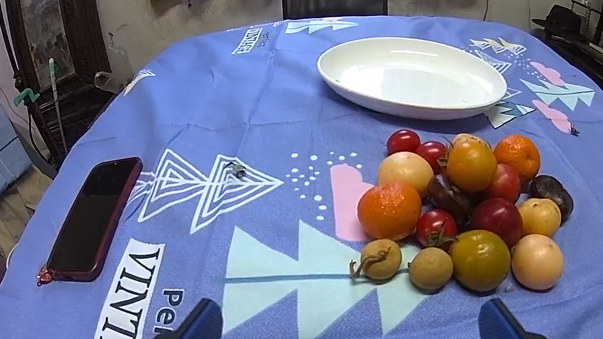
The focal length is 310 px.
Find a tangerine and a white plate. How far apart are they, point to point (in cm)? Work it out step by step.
Tangerine: at (390, 207), depth ≈ 21.0 cm
White plate: at (410, 77), depth ≈ 41.9 cm
Gap in the image plane ≈ 19.8 cm
Depth gap = 41.9 - 21.0 = 20.9 cm
Straight-line distance = sqrt(gap in the image plane^2 + depth gap^2) = sqrt(19.8^2 + 20.9^2) = 28.8 cm
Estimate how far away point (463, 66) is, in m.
0.434
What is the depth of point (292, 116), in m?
0.348
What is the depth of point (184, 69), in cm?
47.3
